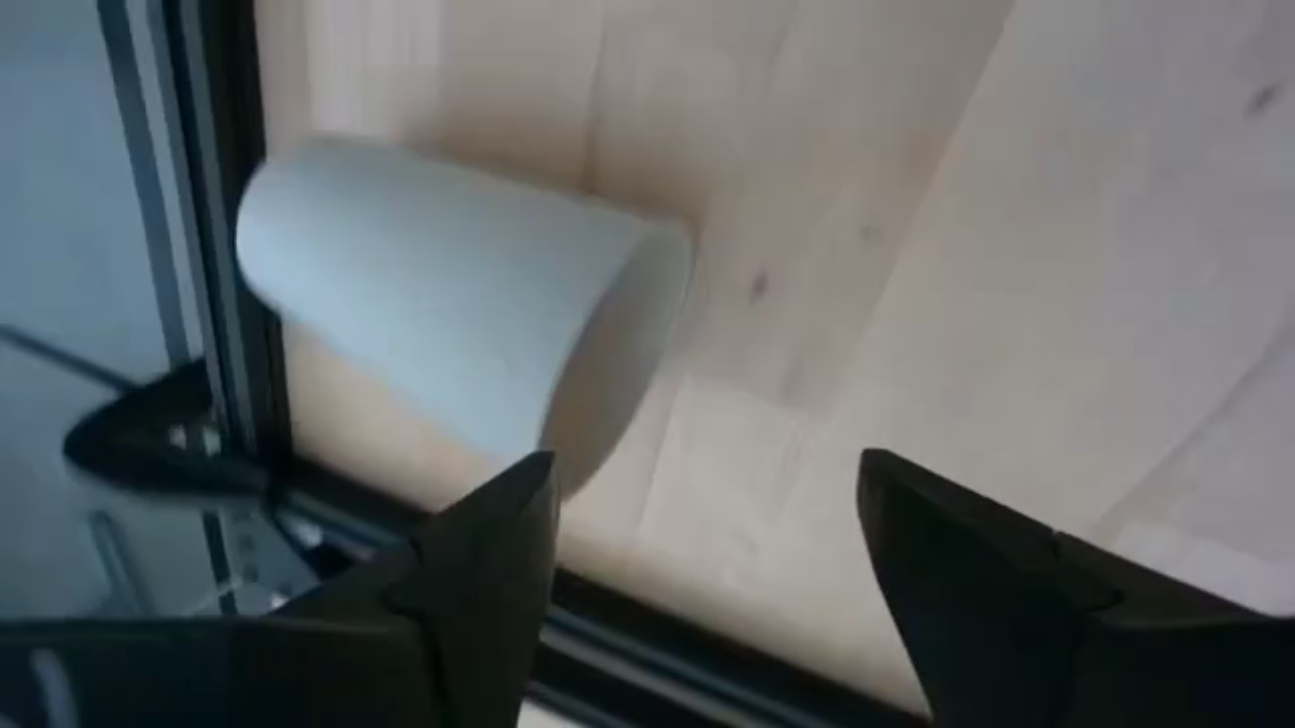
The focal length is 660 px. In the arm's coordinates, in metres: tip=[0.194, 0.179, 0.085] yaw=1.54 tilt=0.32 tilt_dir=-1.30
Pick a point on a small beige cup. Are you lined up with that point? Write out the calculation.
Small beige cup: at (456, 304)
Going straight down, the gripper lands at: (786, 302)
Gap right in the image ≈ -0.064 m
Gap up in the image ≈ 0.017 m
Image right, in the arm's axes = (cos(yaw), sin(yaw)) = (cos(1.54), sin(1.54)) = (0.031, 1.000)
Image up, in the arm's axes = (-sin(yaw), cos(yaw)) = (-1.000, 0.031)
Move = gap right * image right + gap up * image up = -0.064 * (0.031, 1.000) + 0.017 * (-1.000, 0.031) = (-0.019, -0.063) m
Goal = tip + move = (0.194, 0.179) + (-0.019, -0.063) = (0.175, 0.116) m
Distance to move = sqrt((-0.019)^2 + (-0.063)^2) = 0.066 m
Lined up (within 0.02 m)? 0.066 >= 0.02, so no
